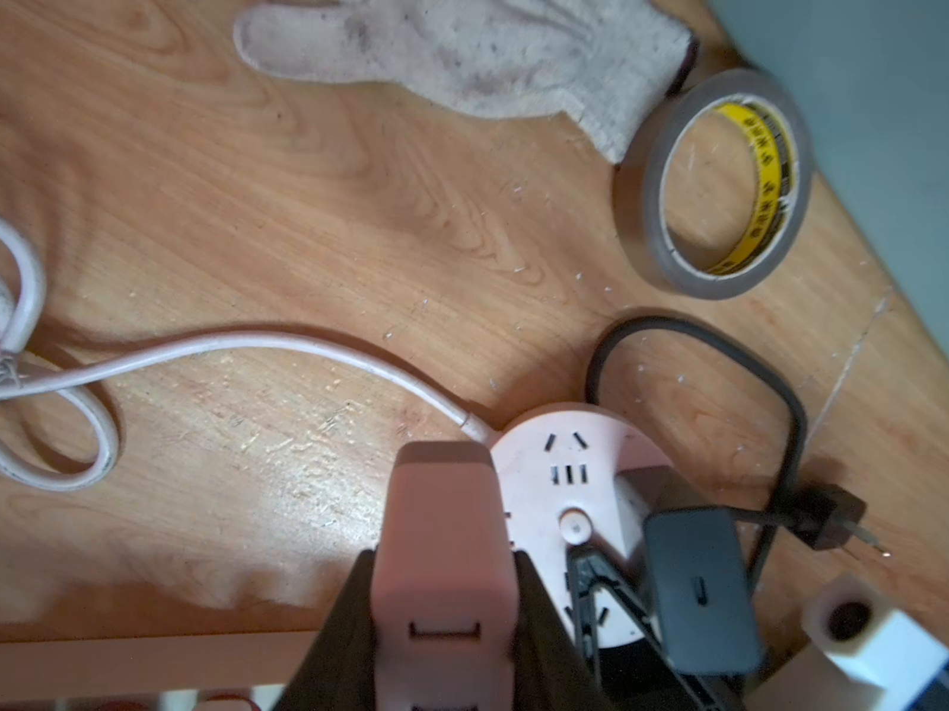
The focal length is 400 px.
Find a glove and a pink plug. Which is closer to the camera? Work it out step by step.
Glove: at (468, 55), depth ~ 17.5 cm
Pink plug: at (443, 553), depth ~ 7.1 cm
Comparison: 7.1 < 17.5
Closer to the camera: pink plug
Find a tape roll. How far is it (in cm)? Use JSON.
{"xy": [652, 210], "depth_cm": 18.5}
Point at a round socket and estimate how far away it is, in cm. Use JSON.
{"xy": [572, 468], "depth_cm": 19.1}
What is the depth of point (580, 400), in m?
0.223
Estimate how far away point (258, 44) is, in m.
0.164
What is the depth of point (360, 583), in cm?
8.1
